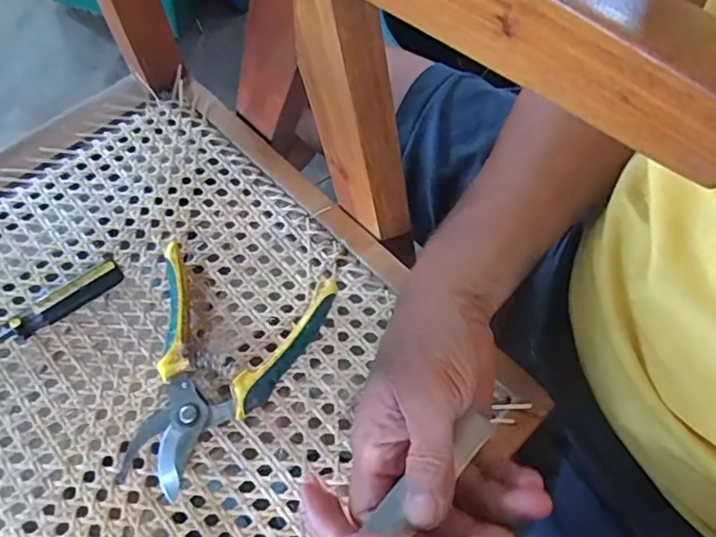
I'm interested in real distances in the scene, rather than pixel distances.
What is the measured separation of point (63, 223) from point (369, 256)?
260 millimetres

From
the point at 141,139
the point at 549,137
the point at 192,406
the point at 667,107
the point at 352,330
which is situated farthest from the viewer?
the point at 141,139

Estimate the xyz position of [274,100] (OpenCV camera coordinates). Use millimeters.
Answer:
(-67, -135, 446)

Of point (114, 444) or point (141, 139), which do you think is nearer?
point (114, 444)

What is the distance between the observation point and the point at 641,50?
0.206 m

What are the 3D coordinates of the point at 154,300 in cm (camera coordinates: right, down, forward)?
(-16.1, 2.5, 43.4)

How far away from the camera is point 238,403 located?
1.257ft

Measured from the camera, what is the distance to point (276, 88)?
0.427m

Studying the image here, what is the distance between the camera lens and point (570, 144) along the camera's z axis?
1.145 feet

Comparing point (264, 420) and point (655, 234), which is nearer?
point (655, 234)

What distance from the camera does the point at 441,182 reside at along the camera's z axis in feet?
1.704

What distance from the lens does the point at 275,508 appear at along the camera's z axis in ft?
1.220

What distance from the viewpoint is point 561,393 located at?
0.371m

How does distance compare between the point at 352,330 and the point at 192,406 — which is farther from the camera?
the point at 352,330

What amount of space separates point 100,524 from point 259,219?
9.98 inches

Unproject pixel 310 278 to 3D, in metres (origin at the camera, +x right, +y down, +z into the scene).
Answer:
(-0.038, 0.008, 0.449)

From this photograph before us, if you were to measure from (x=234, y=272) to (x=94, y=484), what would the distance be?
18.2cm

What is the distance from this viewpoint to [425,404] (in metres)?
0.287

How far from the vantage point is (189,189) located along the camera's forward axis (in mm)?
481

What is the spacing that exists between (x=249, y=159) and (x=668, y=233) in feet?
1.096

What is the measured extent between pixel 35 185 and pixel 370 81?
0.314 m

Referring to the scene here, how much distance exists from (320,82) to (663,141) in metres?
0.223

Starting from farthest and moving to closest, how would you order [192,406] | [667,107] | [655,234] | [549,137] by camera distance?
[192,406], [549,137], [655,234], [667,107]
